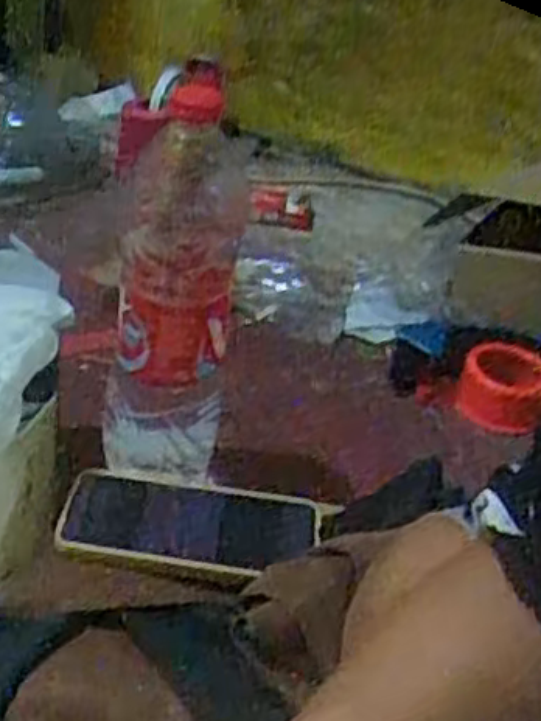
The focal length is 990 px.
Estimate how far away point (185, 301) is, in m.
0.654
